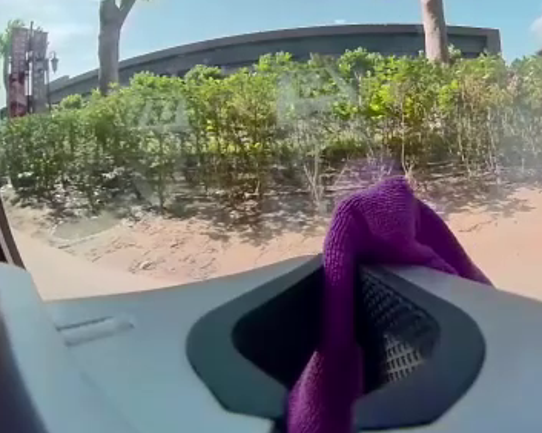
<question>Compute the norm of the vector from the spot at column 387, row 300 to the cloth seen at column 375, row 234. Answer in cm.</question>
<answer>About 2.8 cm apart.</answer>
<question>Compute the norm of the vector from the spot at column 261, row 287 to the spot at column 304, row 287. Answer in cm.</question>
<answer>About 1.9 cm apart.</answer>
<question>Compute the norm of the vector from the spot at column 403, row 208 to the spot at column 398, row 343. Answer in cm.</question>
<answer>About 5.6 cm apart.</answer>
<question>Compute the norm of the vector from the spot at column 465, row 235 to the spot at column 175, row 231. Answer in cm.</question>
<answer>About 122.4 cm apart.</answer>
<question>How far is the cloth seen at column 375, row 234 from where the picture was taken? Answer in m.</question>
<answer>It's about 0.096 m away.</answer>
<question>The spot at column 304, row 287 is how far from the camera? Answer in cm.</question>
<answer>Approximately 9.7 cm.</answer>
